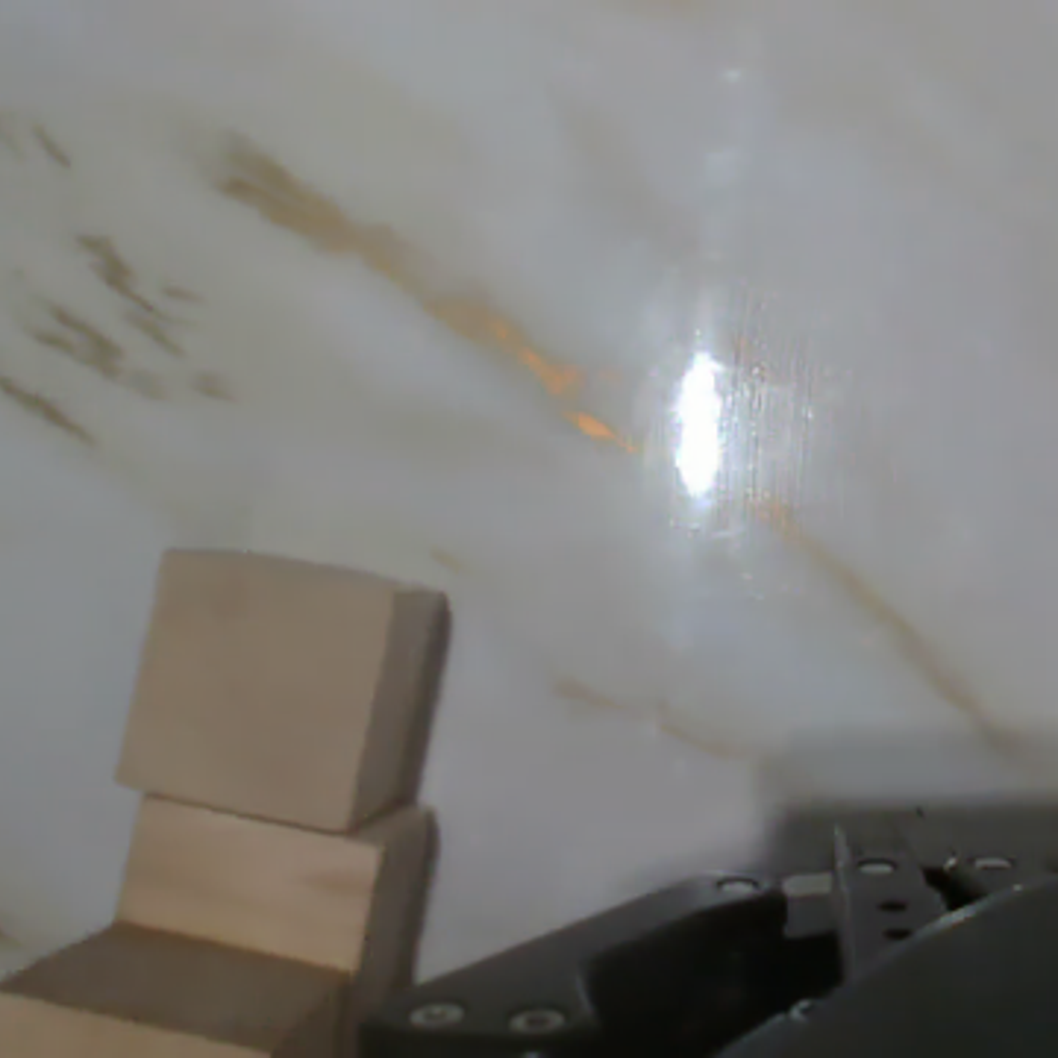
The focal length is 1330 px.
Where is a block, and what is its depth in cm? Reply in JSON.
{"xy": [277, 730], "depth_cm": 26.6}
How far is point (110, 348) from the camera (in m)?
0.32
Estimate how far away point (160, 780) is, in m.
0.27
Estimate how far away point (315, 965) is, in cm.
26.3
